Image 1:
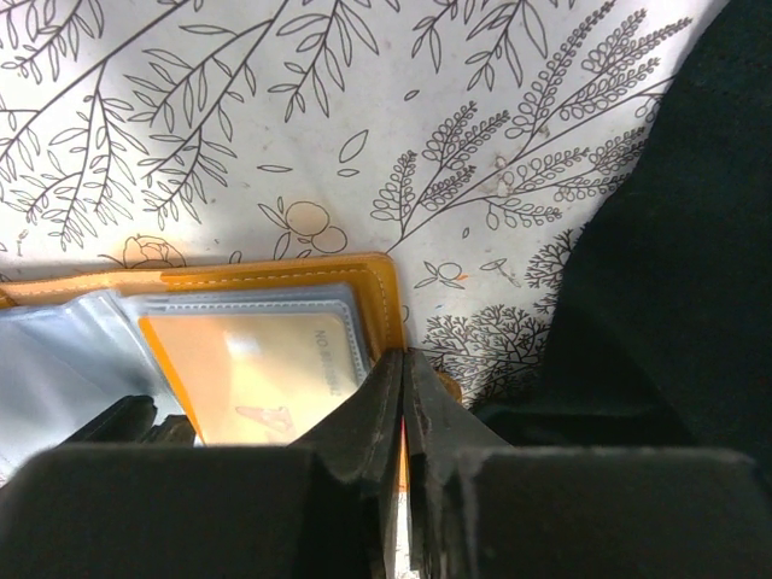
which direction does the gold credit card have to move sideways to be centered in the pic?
right
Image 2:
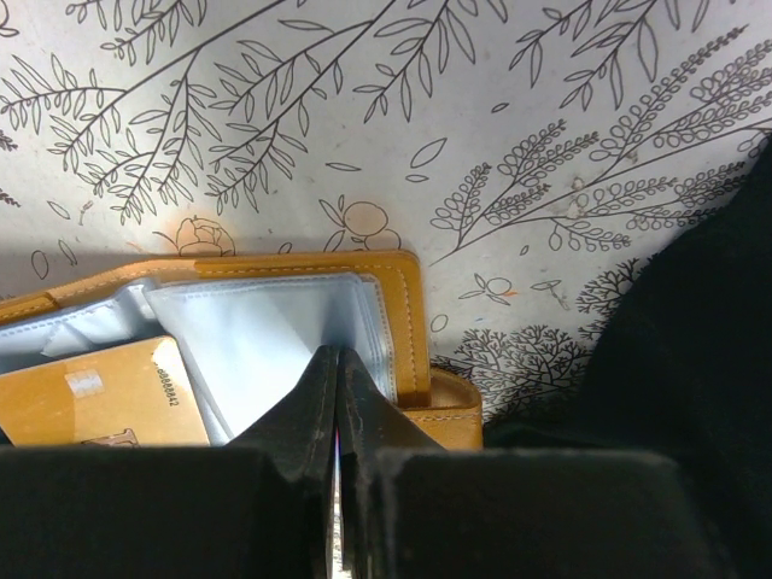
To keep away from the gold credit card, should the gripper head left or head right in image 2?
right
